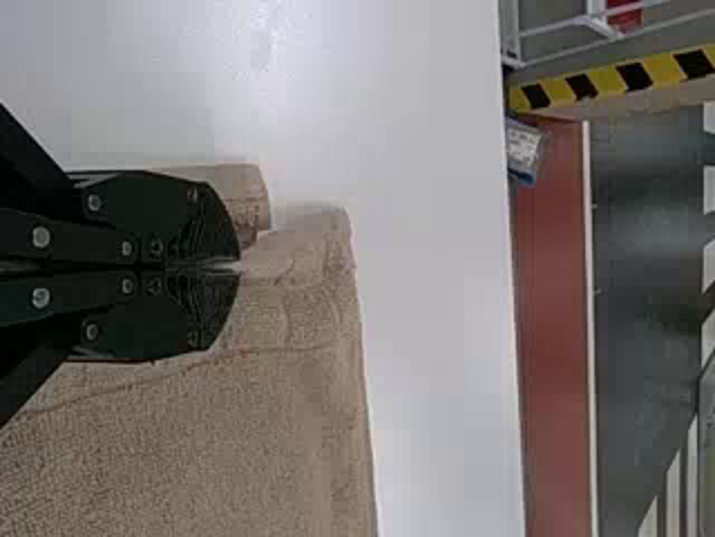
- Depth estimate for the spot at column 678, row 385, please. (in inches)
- About 184.9 in.
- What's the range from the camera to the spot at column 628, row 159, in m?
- About 3.246 m.
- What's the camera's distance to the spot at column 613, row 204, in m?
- About 3.041 m.
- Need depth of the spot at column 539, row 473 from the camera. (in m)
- About 2.389 m.
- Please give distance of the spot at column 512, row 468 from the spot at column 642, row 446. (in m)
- About 4.159 m.
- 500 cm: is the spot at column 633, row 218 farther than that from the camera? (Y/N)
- N.
